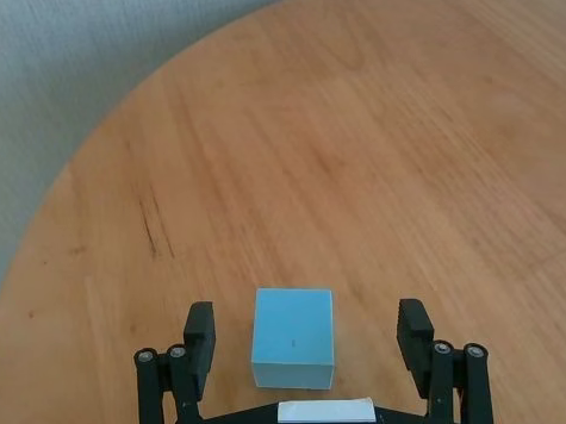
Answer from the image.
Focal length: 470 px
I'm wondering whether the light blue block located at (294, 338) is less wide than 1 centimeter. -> no
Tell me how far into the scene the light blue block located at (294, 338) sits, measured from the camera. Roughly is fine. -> Its depth is about 7 inches.
